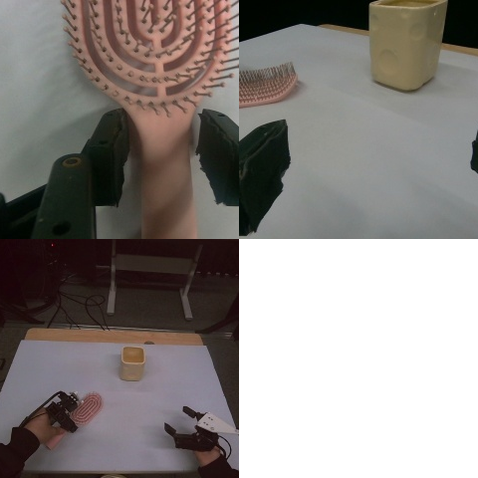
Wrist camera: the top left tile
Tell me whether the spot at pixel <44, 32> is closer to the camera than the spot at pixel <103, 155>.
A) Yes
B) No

B

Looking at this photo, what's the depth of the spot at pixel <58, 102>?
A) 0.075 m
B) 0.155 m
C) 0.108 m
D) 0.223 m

C

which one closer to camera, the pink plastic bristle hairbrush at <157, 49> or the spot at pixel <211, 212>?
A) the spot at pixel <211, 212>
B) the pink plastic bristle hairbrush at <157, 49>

B

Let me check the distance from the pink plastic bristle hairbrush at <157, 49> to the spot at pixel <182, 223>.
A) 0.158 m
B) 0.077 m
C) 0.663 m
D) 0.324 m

B

